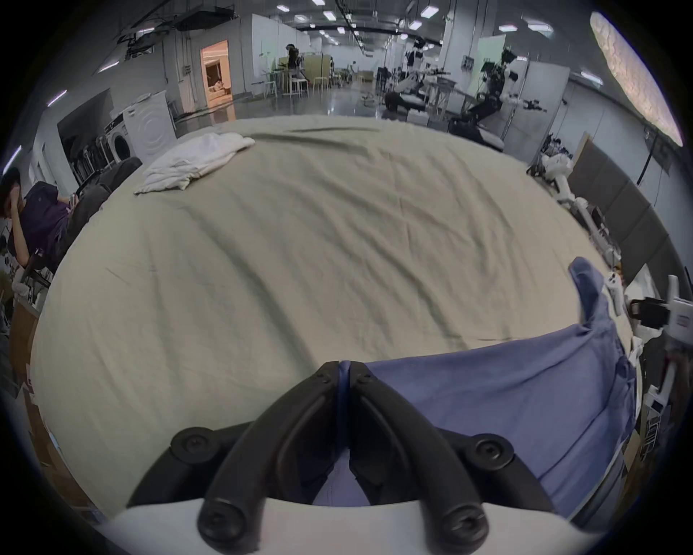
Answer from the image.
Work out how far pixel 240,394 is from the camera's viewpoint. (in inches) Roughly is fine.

5 in.

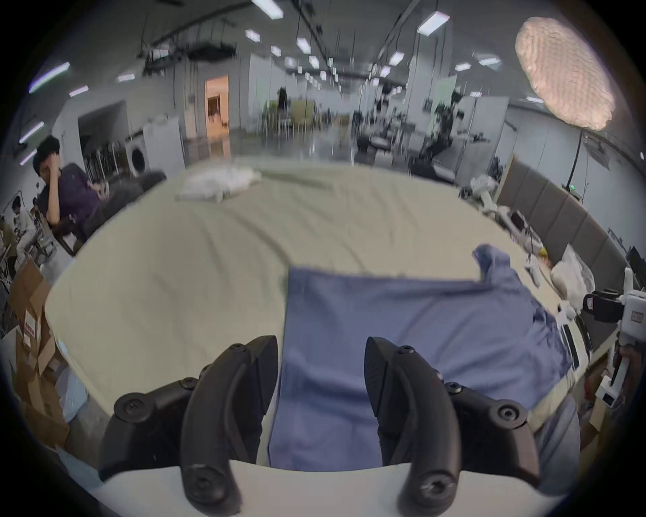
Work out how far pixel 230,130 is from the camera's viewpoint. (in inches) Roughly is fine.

204 in.

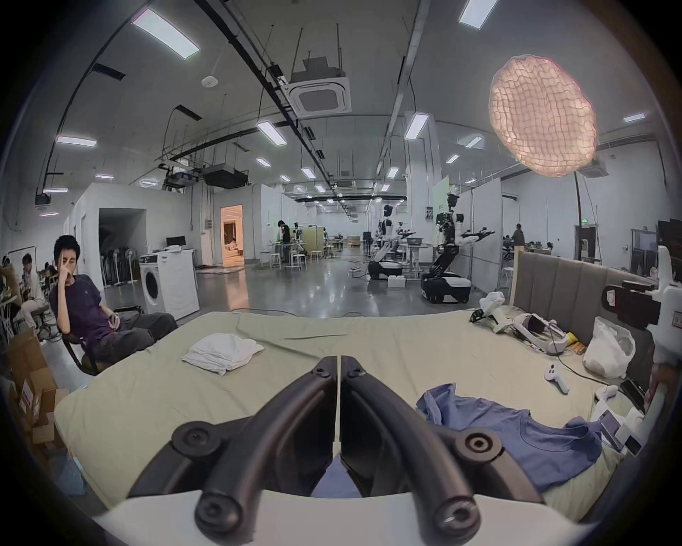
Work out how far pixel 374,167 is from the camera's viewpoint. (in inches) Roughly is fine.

292 in.

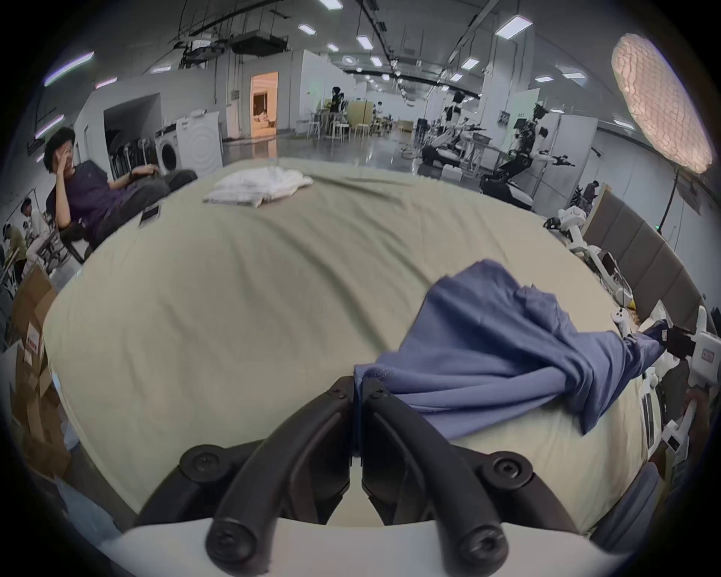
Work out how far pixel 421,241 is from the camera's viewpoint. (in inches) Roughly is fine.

16 in.

